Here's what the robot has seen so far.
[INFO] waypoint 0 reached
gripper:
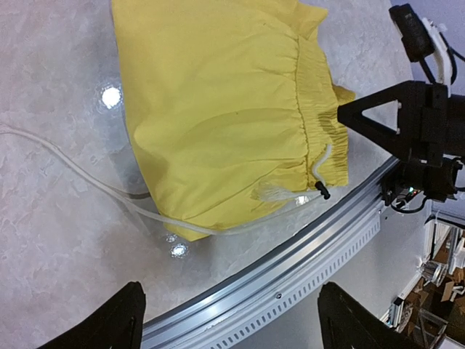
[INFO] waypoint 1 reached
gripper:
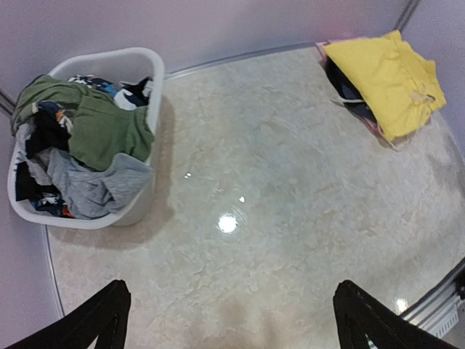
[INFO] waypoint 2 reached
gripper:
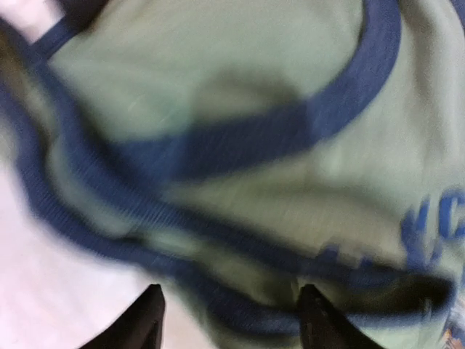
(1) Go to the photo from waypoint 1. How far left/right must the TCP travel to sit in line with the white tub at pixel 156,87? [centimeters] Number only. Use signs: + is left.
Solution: 12.4
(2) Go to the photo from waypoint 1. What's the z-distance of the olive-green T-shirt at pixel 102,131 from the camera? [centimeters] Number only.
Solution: 35.5
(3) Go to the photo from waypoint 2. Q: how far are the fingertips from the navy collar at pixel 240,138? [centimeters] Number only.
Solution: 6.5
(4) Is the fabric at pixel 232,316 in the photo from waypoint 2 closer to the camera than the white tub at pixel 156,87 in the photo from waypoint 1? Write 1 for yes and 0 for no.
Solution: 1
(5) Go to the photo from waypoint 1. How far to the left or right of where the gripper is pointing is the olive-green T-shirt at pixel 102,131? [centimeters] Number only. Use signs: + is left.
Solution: 20.5
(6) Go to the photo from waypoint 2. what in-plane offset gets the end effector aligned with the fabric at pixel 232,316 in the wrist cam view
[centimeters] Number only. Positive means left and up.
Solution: [-0.1, -2.6]
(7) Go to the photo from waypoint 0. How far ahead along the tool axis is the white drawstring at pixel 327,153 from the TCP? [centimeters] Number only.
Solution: 17.7
